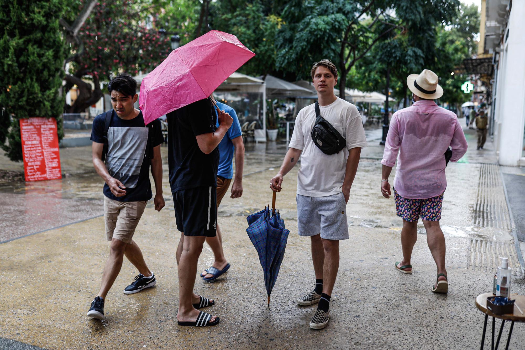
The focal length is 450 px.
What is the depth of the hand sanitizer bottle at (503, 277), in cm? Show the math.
Endpoints: (504, 257), (502, 296)
Actual size ≈ 22.0 cm
Size in pixels = √((504 - 502)² + (296 - 257)²) = 39 px
Depth = focal length × actual size / size in pixels = 450 × 22.0 / 39 = 253.8 cm
